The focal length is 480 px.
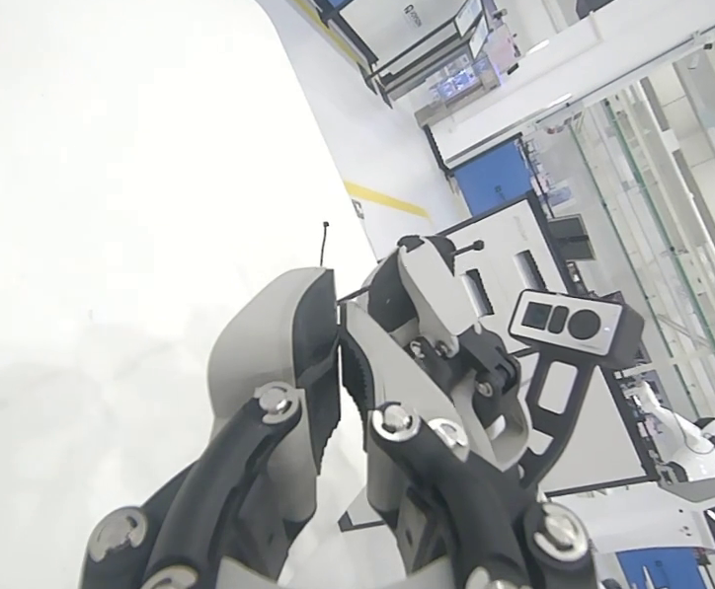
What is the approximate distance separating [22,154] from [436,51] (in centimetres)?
373.0

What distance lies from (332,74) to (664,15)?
251.1 cm

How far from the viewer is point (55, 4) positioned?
10.57 inches

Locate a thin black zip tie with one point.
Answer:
(326, 225)

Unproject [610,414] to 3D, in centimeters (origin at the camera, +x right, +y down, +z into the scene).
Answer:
(53.8, 25.7, 97.2)

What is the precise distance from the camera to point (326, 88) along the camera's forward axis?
243.0 cm

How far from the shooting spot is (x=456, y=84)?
424.1 centimetres

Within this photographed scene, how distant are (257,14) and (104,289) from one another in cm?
47.0

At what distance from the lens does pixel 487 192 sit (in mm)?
4509

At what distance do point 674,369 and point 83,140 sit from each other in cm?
534.3

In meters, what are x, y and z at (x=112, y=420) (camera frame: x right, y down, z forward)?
(-0.115, 0.059, 0.201)

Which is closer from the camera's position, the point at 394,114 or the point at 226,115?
the point at 226,115

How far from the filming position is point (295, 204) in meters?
0.450

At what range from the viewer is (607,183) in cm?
454.5

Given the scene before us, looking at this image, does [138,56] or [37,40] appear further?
[138,56]

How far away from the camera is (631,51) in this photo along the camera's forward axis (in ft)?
11.364

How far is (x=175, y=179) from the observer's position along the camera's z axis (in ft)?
1.010
